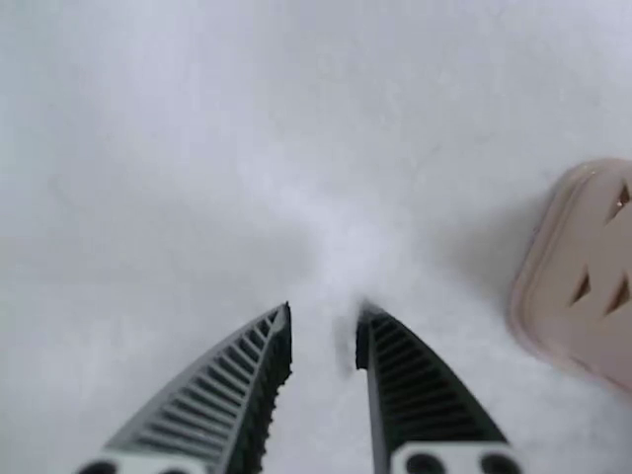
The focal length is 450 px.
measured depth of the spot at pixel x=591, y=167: 6 inches
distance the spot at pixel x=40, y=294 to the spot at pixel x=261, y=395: 4 inches
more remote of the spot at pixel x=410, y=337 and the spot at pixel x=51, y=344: the spot at pixel x=51, y=344
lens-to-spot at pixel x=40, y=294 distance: 6 inches
